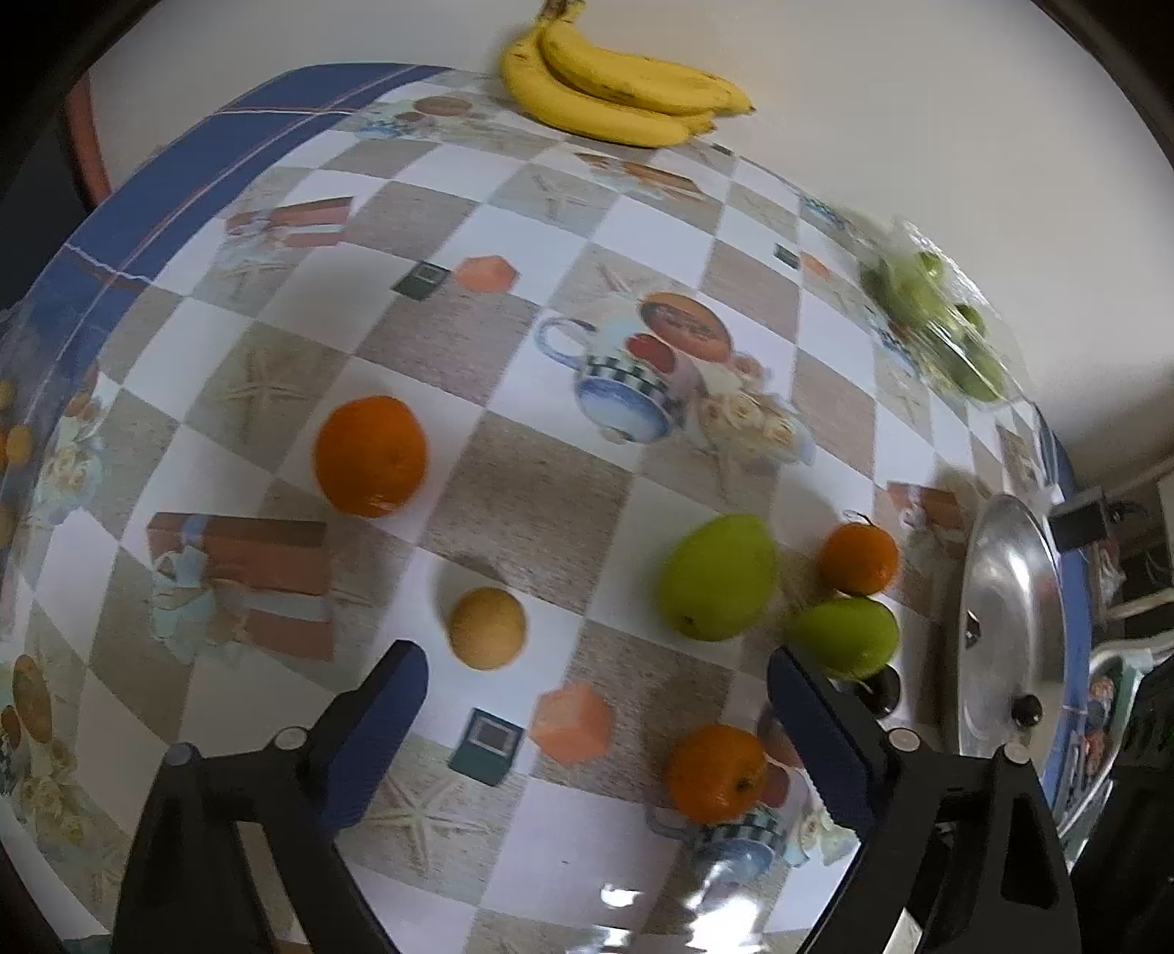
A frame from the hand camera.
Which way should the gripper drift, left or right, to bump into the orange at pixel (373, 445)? left
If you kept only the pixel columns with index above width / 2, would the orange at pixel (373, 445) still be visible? no
